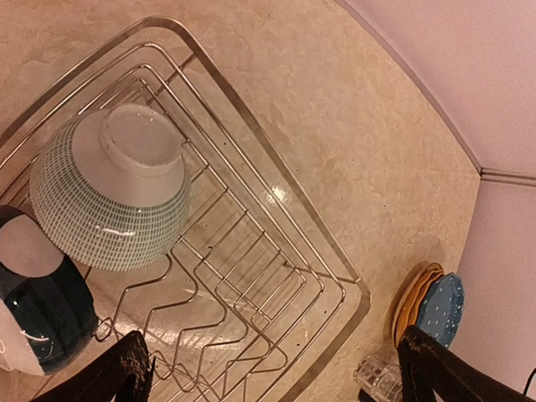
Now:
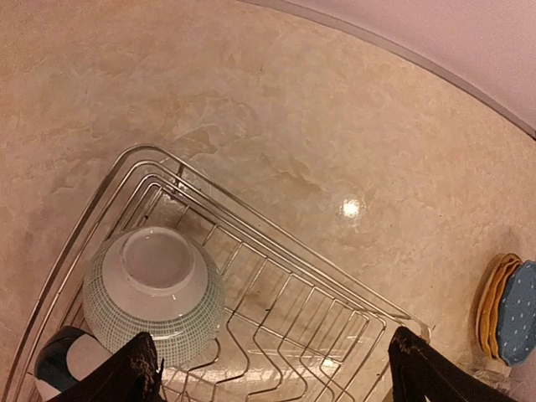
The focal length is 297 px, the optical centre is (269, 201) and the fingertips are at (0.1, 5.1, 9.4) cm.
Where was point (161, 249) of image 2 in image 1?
[149, 128]
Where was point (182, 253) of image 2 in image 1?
[170, 139]
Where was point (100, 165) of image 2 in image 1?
[84, 48]
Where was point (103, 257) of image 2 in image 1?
[77, 123]
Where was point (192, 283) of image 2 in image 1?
[170, 175]
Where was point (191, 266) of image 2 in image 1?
[176, 155]
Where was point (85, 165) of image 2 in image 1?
[68, 44]
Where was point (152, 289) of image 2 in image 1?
[132, 163]
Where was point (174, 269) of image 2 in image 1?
[159, 150]
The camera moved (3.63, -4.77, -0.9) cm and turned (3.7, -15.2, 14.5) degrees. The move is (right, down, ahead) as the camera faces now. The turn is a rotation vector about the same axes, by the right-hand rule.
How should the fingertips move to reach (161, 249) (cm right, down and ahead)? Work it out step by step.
Match in image 1: (149, 128)
Lens distortion: too large to triangulate
Estimated depth ≈ 17.6 cm
Right of the camera ≈ -6.7 cm
Down from the camera ≈ 3.0 cm
Offset = (right, down, depth) - fingertips = (-6.7, 3.0, 17.6) - (0.1, 5.1, 9.4) = (-6.8, -2.1, 8.2) cm
Would closing now pinch that exact spot? no
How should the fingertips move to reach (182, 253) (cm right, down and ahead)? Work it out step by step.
Match in image 1: (170, 139)
Lens distortion: small
Corrected for the turn = (170, 139) rotated by (-3.7, 15.2, -14.5) degrees = (243, 177)
Disparity in y = 177 - 253 = -76 px
Pixels from centre = 177 - 201 = -24 px
Depth = (focal length * move down - pixels from centre * move ahead) / disparity = (297 * (-4.77) - (-24) * (-0.9)) / (-76) = (-1416.69 - 21.6) / (-76) = -1438.29 / (-76) = 18.9 cm
Right of the camera ≈ -5.7 cm
Down from the camera ≈ 3.4 cm
Offset = (right, down, depth) - fingertips = (-5.7, 3.4, 18.9) - (0.1, 5.1, 9.4) = (-5.8, -1.7, 9.5) cm
Would closing now pinch that exact spot? no
